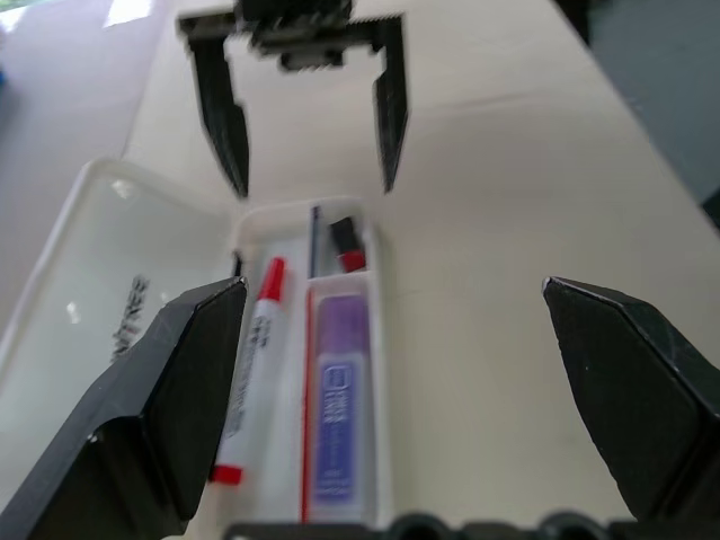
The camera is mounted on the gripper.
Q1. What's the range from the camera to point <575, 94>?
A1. About 32.0 cm.

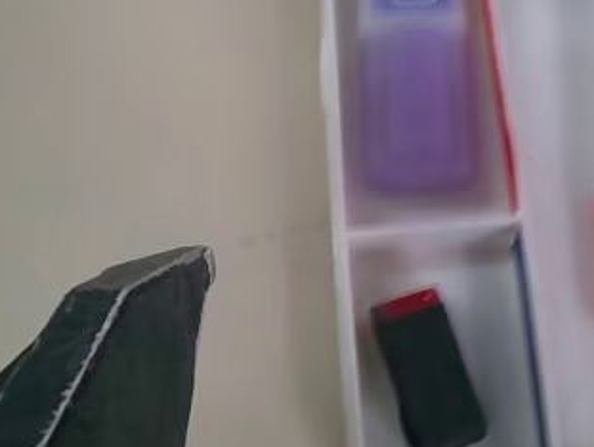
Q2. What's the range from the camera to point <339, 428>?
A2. About 15.8 cm.

